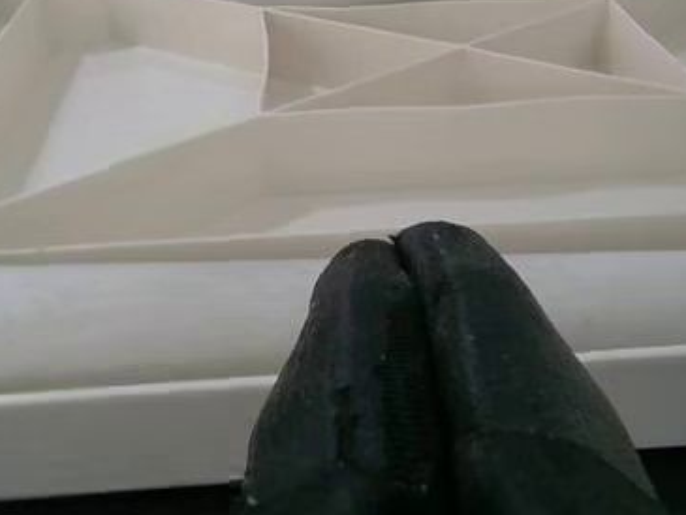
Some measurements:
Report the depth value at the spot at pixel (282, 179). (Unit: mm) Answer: 242
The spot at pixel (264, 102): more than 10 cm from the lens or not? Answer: Yes.
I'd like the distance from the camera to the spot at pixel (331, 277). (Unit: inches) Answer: 3.5
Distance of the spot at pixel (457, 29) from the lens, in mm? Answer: 336
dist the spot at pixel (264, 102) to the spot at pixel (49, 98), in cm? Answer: 9.2
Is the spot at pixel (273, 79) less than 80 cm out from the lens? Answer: Yes.
